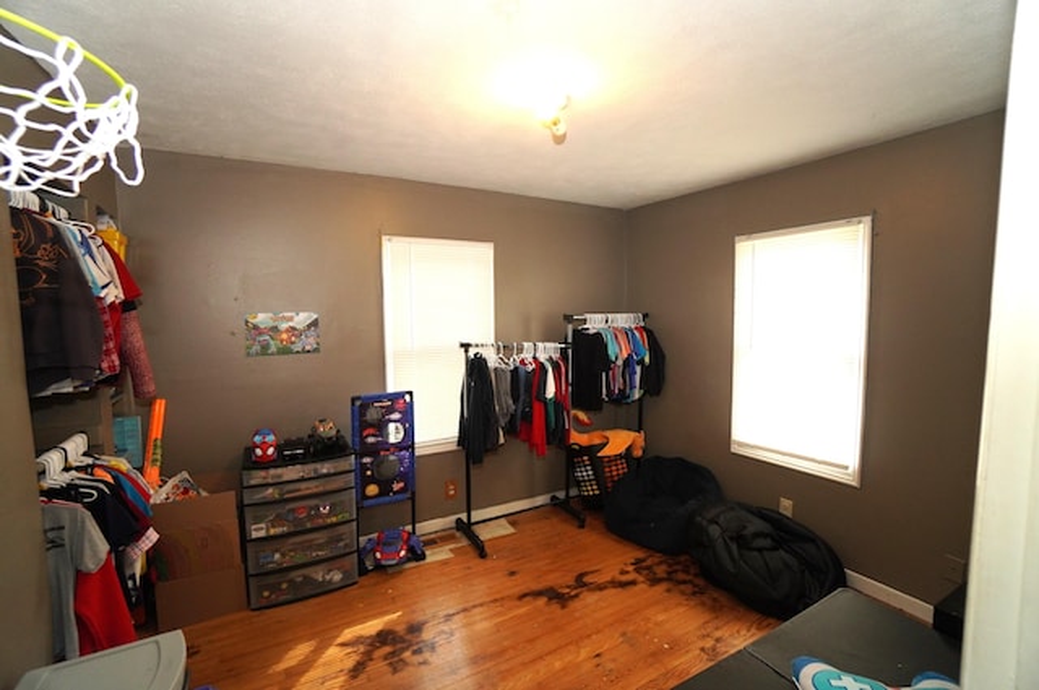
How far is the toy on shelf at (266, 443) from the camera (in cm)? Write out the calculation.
Edges: (264, 428), (264, 463)
True span ≈ 20.8 cm
Span in pixels = 463 − 428 = 35 px
Focal length ≈ 450 px
Distance = focal length × true span ÷ span in pixels = 450 × 20.8 ÷ 35 = 267.4 cm
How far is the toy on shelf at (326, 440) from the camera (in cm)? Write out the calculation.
Edges: (308, 437), (346, 438)
True span ≈ 24.0 cm
Span in pixels = √((346 − 308)² + (438 − 437)²) = 38 px
Distance = focal length × true span ÷ span in pixels = 450 × 24.0 ÷ 38 = 284.2 cm
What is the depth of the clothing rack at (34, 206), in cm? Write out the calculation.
Edges: (6, 195), (68, 213)
True span ≈ 22.8 cm
Span in pixels = √((68 − 6)² + (213 − 195)²) = 65 px
Distance = focal length × true span ÷ span in pixels = 450 × 22.8 ÷ 65 = 157.8 cm
